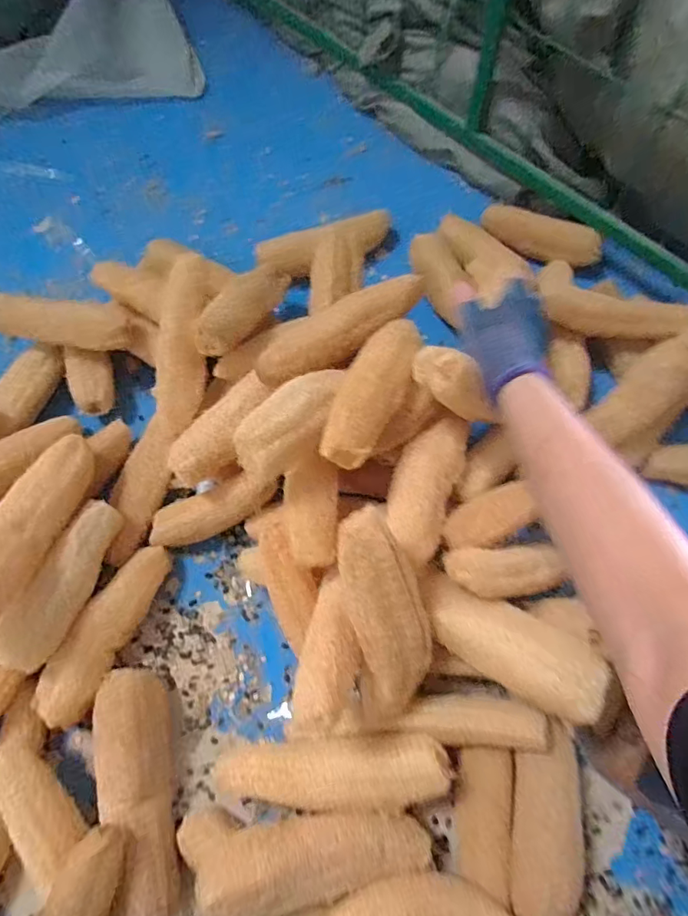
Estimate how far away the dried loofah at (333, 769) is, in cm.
52.8
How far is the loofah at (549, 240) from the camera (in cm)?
84.7
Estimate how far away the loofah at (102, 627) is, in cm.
61.7
